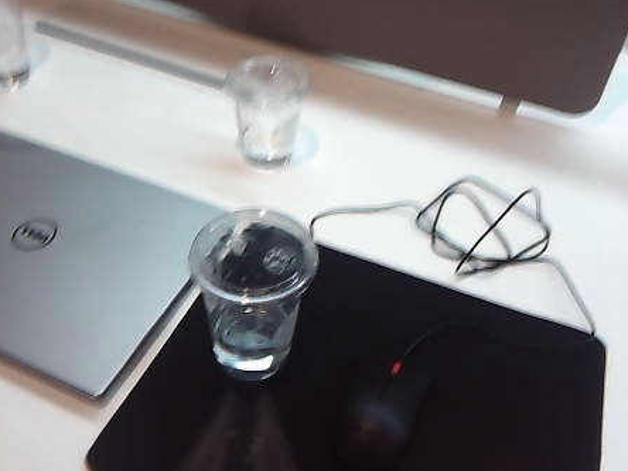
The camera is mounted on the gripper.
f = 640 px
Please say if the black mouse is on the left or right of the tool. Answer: Right.
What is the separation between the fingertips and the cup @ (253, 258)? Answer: 15.3 in.
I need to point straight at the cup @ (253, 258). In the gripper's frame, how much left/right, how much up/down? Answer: 1.6 in to the left / 8.9 in down.
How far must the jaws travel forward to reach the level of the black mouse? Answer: 10.0 in.
